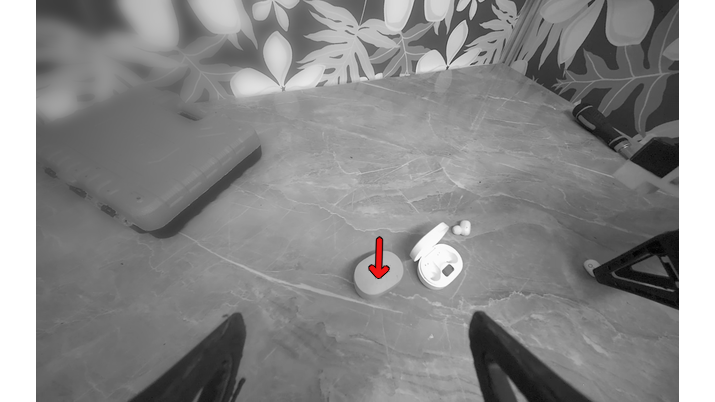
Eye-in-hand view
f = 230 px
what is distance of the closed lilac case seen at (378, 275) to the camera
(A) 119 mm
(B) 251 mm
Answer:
B
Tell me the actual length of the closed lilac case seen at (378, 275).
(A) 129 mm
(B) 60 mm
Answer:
B
